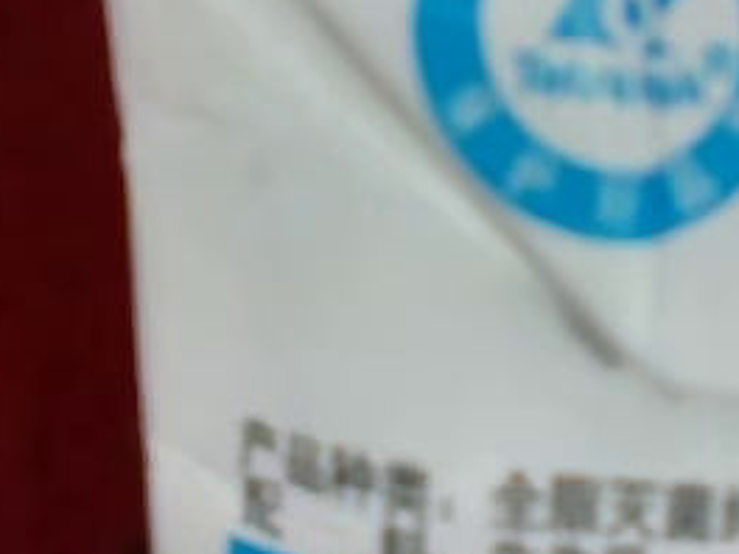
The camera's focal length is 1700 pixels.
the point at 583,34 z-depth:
63 millimeters
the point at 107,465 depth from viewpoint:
186 millimeters
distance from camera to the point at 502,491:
67 millimeters
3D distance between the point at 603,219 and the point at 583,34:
7 millimeters
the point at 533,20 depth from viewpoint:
63 millimeters
